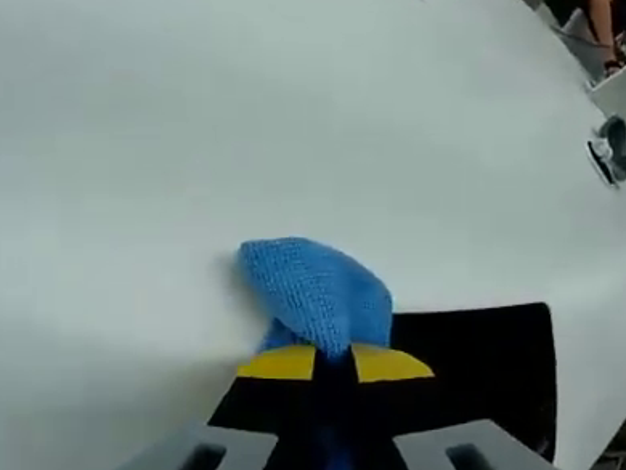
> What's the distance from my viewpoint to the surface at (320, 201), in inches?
About 6.9 in.
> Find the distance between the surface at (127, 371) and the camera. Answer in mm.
113 mm.
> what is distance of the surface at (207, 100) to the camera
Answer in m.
Approximately 0.164 m.
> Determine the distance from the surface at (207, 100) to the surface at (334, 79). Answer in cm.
Close to 9.0 cm.
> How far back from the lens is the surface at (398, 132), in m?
It's about 0.220 m away.
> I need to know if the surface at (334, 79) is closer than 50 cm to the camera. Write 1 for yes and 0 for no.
1
